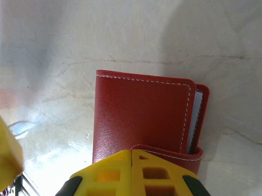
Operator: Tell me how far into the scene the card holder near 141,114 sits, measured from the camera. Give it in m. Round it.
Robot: 0.10 m
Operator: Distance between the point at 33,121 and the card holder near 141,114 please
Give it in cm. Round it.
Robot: 22 cm
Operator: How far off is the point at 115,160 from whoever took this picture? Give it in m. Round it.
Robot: 0.08 m
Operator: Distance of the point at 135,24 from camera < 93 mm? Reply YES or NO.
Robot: NO
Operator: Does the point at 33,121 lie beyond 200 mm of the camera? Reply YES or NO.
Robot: YES
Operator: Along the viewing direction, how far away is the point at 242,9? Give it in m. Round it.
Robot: 0.09 m
